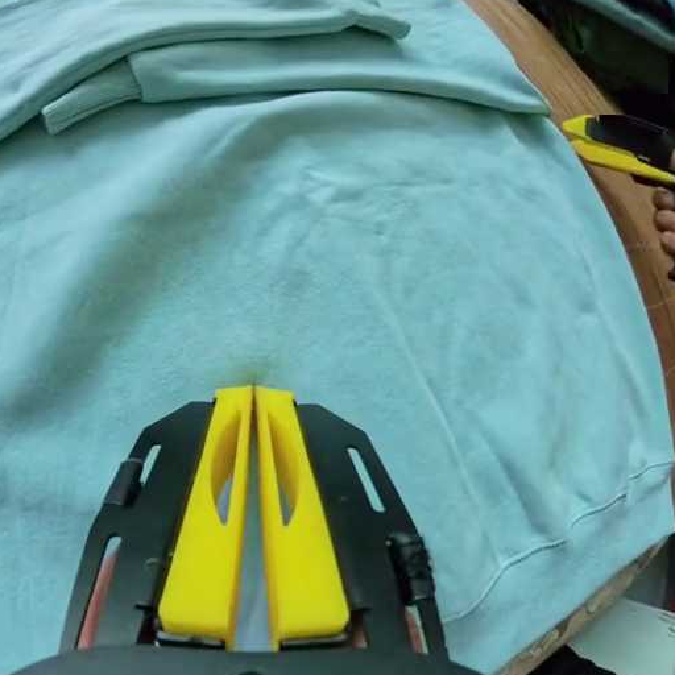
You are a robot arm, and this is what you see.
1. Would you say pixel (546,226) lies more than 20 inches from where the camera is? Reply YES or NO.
NO
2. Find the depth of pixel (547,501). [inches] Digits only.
7.5
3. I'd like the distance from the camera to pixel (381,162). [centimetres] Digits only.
22.2
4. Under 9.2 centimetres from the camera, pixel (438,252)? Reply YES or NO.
NO
